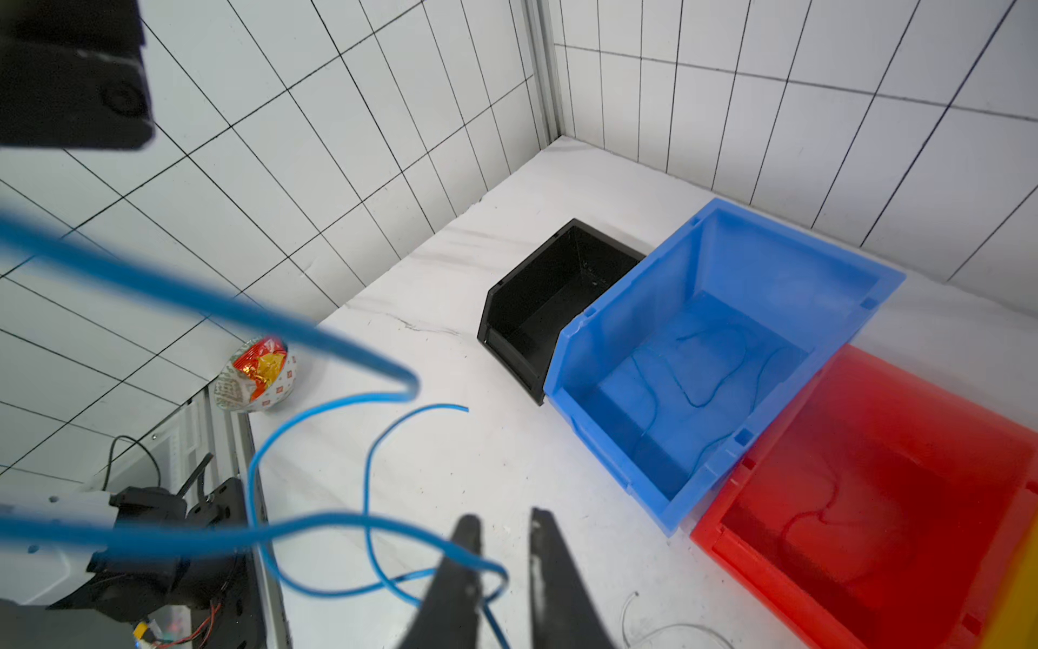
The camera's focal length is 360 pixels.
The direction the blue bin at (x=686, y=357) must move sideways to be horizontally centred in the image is left.
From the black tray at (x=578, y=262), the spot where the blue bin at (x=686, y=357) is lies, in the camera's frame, 9.7 cm right, 11.0 cm down and 9.5 cm back.
